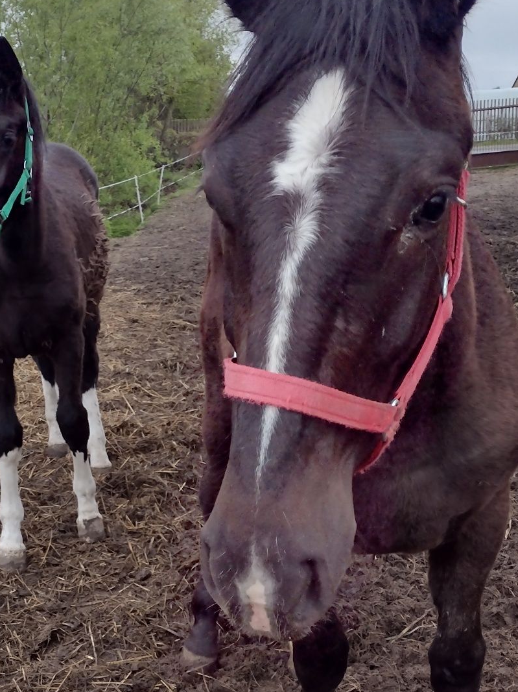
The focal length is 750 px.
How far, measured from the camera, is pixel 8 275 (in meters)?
3.69

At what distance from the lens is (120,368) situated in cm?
662

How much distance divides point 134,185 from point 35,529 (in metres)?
14.8

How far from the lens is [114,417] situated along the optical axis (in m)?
5.51

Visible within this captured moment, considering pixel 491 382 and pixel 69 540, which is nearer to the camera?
pixel 491 382

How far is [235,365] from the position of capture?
4.18 feet

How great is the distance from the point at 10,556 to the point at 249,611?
2.87 metres

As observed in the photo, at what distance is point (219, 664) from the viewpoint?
2915 mm

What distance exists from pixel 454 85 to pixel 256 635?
1.08 m

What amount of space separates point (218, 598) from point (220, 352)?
1.37 metres

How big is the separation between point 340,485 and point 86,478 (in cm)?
295

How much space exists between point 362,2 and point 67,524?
3.34 meters

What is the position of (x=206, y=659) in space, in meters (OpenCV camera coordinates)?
(-0.21, 1.26, 2.90)

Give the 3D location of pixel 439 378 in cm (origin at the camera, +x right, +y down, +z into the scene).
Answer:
(43, 8, 179)

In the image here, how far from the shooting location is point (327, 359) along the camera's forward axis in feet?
4.10

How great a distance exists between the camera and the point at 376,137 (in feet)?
4.30

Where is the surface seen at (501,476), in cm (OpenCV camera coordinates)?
(61, 33, 189)

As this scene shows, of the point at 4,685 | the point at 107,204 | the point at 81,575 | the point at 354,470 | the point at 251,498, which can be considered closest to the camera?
the point at 251,498

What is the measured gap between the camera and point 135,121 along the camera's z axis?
19.0 m

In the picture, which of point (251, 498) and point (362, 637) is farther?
point (362, 637)

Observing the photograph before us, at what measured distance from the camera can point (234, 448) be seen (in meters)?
1.26

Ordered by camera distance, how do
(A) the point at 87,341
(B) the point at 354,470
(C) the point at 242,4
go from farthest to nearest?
(A) the point at 87,341 > (C) the point at 242,4 > (B) the point at 354,470

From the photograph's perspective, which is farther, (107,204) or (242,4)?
(107,204)
